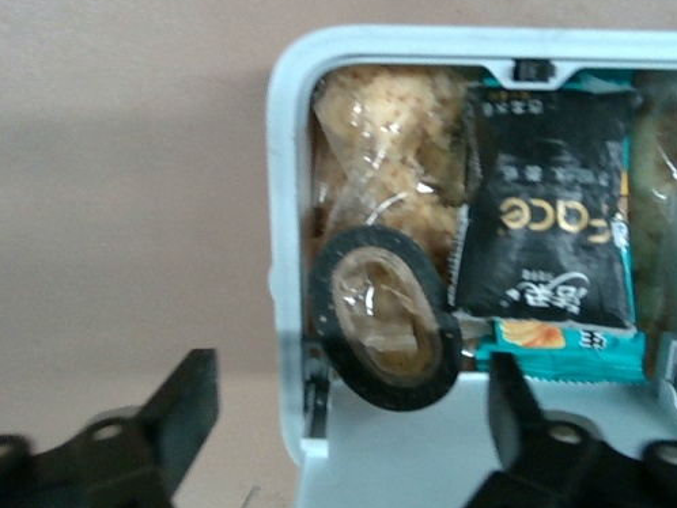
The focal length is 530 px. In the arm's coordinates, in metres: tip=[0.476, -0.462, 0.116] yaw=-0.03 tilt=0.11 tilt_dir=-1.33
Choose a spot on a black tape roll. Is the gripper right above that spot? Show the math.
Black tape roll: pixel (388, 323)
Going straight down, the gripper lands at: (351, 388)
Gap right in the image ≈ 0.011 m
Gap up in the image ≈ 0.019 m
Image right, in the arm's axes = (cos(yaw), sin(yaw)) = (cos(-0.03), sin(-0.03)) = (1.000, -0.030)
Image up, in the arm's axes = (-sin(yaw), cos(yaw)) = (0.030, 1.000)
Move = gap right × image right + gap up × image up = 0.011 × (1.000, -0.030) + 0.019 × (0.030, 1.000) = (0.012, 0.019) m
New position = tip + move = (0.476, -0.462) + (0.012, 0.019) = (0.488, -0.443) m
Length of the move = √(0.012² + 0.019²) = 0.022 m
Lined up (within 0.02 m)? 0.022 ≥ 0.02, so no
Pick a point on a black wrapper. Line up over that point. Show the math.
Black wrapper: pixel (544, 219)
Going straight down, the gripper lands at: (351, 388)
Gap right in the image ≈ 0.059 m
Gap up in the image ≈ 0.053 m
Image right, in the arm's axes = (cos(yaw), sin(yaw)) = (cos(-0.03), sin(-0.03)) = (1.000, -0.030)
Image up, in the arm's axes = (-sin(yaw), cos(yaw)) = (0.030, 1.000)
Move = gap right × image right + gap up × image up = 0.059 × (1.000, -0.030) + 0.053 × (0.030, 1.000) = (0.061, 0.051) m
New position = tip + move = (0.476, -0.462) + (0.061, 0.051) = (0.537, -0.411) m
Length of the move = √(0.061² + 0.051²) = 0.080 m
Already lined up (within 0.02 m)? 0.080 ≥ 0.02, so no
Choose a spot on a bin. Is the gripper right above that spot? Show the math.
Bin: pixel (287, 132)
Going straight down, the gripper lands at: (351, 388)
Gap right in the image ≈ -0.015 m
Gap up in the image ≈ 0.081 m
Image right, in the arm's axes = (cos(yaw), sin(yaw)) = (cos(-0.03), sin(-0.03)) = (1.000, -0.030)
Image up, in the arm's axes = (-sin(yaw), cos(yaw)) = (0.030, 1.000)
Move = gap right × image right + gap up × image up = -0.015 × (1.000, -0.030) + 0.081 × (0.030, 1.000) = (-0.013, 0.081) m
New position = tip + move = (0.476, -0.462) + (-0.013, 0.081) = (0.463, -0.381) m
Length of the move = √((-0.013)² + 0.081²) = 0.082 m
Lined up (within 0.02 m)? 0.082 ≥ 0.02, so no
